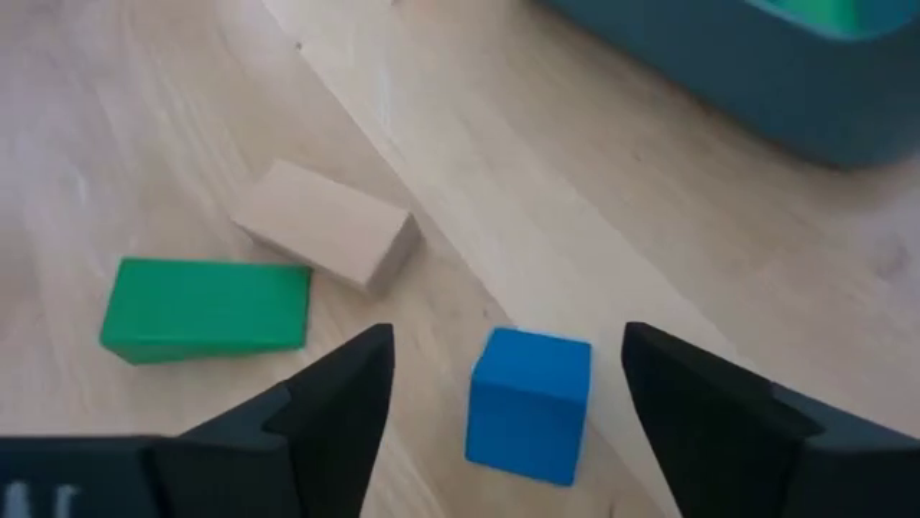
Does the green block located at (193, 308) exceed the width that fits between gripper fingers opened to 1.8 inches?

no

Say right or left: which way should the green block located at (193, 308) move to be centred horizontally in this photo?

right

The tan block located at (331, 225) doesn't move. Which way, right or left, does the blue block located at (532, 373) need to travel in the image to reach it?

left

